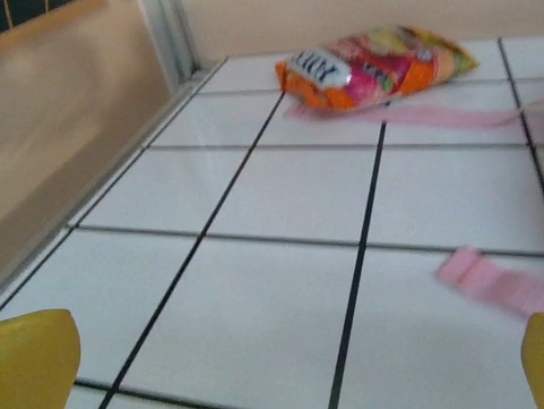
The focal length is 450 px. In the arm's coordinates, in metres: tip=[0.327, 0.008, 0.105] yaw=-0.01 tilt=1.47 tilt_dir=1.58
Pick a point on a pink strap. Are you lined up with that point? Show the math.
Pink strap: pixel (516, 292)
Where the gripper would land, going straight down: below the image
Gap right in the image ≈ 0.089 m
Gap up in the image ≈ 0.083 m
Image right, in the arm's axes = (cos(yaw), sin(yaw)) = (cos(-0.01), sin(-0.01)) = (1.000, -0.010)
Image up, in the arm's axes = (-sin(yaw), cos(yaw)) = (0.010, 1.000)
Move = gap right × image right + gap up × image up = 0.089 × (1.000, -0.010) + 0.083 × (0.010, 1.000) = (0.090, 0.082) m
New position = tip + move = (0.327, 0.008) + (0.090, 0.082) = (0.417, 0.090) m
Length of the move = √(0.090² + 0.082²) = 0.122 m
Lined up (within 0.02 m)? 0.122 ≥ 0.02, so no
